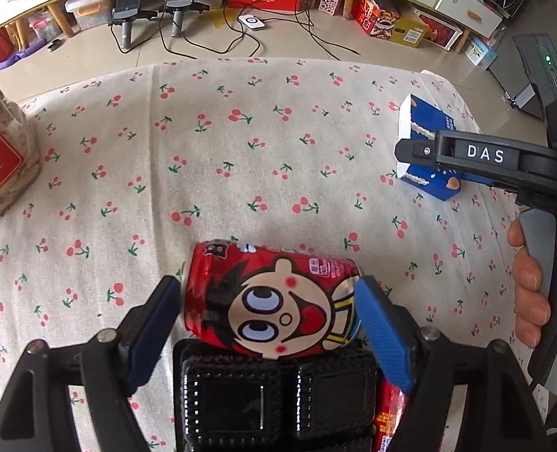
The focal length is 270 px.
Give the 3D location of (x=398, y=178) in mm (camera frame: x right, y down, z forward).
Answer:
(101, -38, 208)

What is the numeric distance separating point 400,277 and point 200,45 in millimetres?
811

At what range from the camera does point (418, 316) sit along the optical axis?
0.575ft

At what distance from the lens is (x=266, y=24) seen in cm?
74.6

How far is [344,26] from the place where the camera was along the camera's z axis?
0.84 metres

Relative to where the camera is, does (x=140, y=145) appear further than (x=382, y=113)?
No

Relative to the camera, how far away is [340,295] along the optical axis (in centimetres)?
12.0

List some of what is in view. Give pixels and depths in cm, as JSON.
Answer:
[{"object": "black plastic tray", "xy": [274, 426], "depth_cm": 10.4}, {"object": "cherry-print worktop", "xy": [235, 145], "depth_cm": 18.8}, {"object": "red drink can", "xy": [270, 299], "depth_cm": 11.3}]

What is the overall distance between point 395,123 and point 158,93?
215 mm

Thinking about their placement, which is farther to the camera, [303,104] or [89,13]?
[89,13]

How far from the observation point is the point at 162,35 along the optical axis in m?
0.65

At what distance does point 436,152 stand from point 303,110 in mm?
121

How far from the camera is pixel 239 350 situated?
4.47 inches

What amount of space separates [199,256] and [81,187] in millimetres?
115

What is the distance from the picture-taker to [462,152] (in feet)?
0.39

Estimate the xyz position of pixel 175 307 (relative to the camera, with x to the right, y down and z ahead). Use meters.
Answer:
(-0.043, 0.035, 0.104)

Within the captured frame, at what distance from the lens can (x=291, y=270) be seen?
0.12 metres

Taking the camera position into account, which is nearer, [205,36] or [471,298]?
[471,298]
